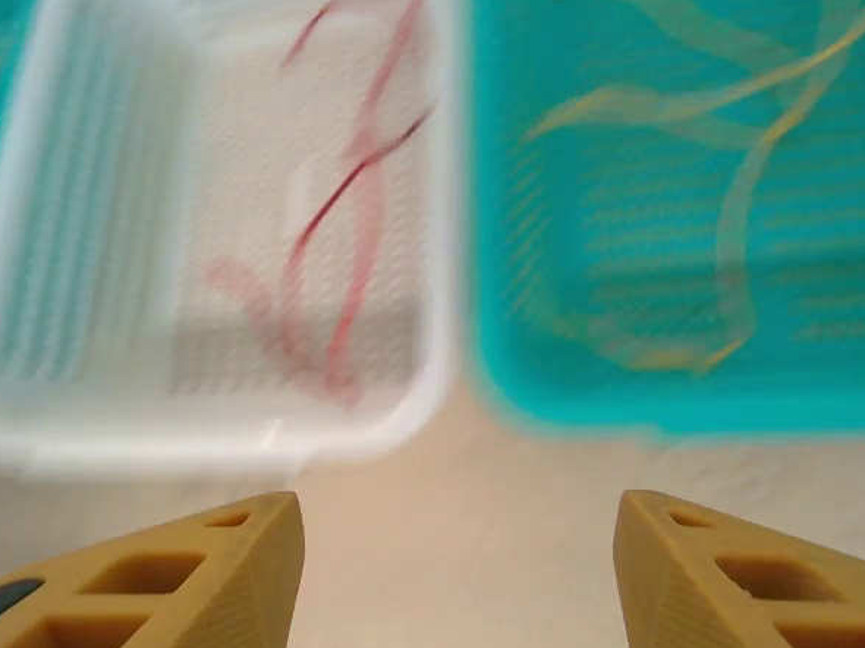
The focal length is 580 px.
(1) Sideways and up-down adjustment to point the claw at the teal basket at x=701, y=134? Measure in inches. Reply in plain English.
Solution: To face the teal basket at x=701, y=134 head-on, the hand should translate 5.4 in right and 0.6 in up.
(2) how far to the white basket at x=163, y=153 from the fingertips
Measure in inches. Reply in plain English.
Solution: From the fingertips, the distance to the white basket at x=163, y=153 comes to 15.9 in.
(3) Would a 5.7 in advance of the TCP along its approach vector fall short of the teal basket at x=701, y=134? Write 1 for yes and 0 for no.
Solution: 1
